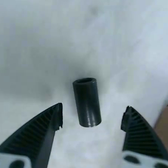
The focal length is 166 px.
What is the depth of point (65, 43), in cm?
12.7
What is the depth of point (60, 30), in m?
0.12
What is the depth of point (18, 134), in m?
0.09
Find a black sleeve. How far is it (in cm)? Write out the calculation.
Location: (86, 102)
Edges: (84, 78), (90, 127)
Span in pixels = √((90 − 84)² + (127 − 78)²) = 49 px
Real span ≈ 3.8 cm
Distance = focal length × real span ÷ span in pixels = 166 × 3.8 ÷ 49 = 12.9 cm
